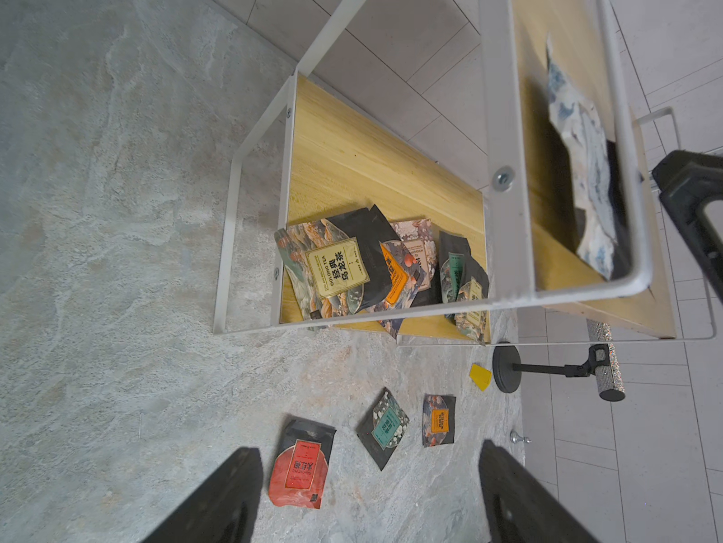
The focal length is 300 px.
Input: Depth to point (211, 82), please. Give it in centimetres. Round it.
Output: 38cm.
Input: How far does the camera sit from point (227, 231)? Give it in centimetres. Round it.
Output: 36cm.
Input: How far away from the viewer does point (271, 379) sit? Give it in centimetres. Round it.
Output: 36cm.
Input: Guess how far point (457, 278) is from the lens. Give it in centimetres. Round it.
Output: 34cm.
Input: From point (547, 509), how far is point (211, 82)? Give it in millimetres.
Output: 465mm.
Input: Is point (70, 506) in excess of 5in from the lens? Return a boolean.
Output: True
